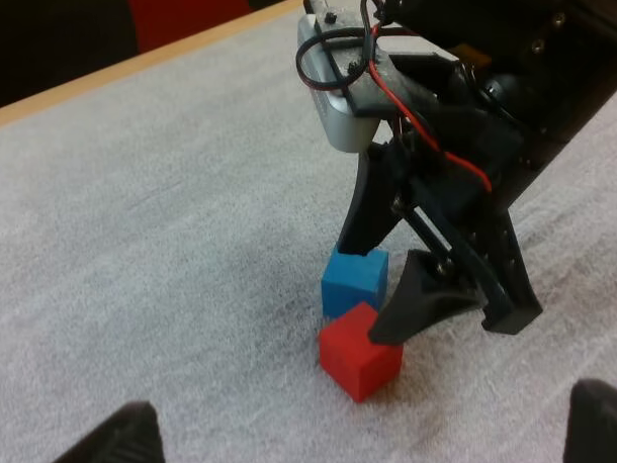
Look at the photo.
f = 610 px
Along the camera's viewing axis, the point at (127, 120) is 577mm out.
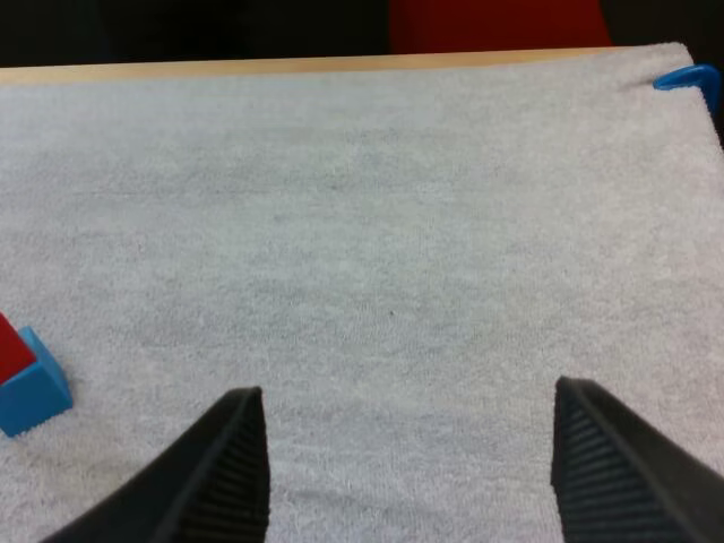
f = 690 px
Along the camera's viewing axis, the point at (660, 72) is 607mm out.
